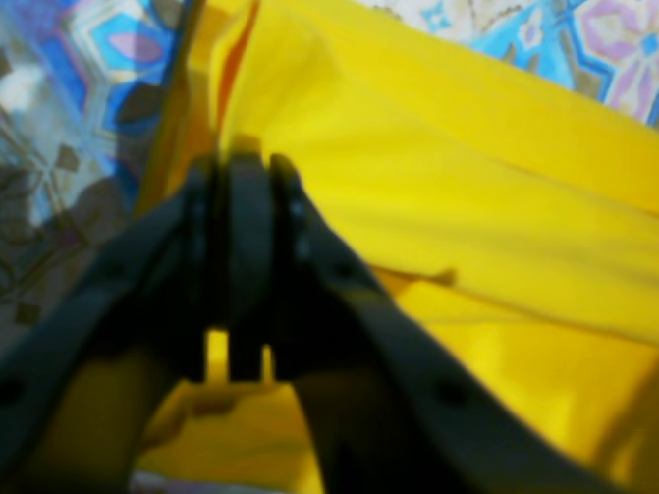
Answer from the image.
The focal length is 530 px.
the T-shirt at x=486, y=190-the spot at x=344, y=53 closer to camera: spot at x=344, y=53
the spot at x=259, y=465 / the T-shirt at x=486, y=190 distance (cm): 12.5
the spot at x=229, y=407 depth from viewpoint (cm): 17.9
dist the spot at x=297, y=107 to the spot at x=276, y=399 (cm): 9.8
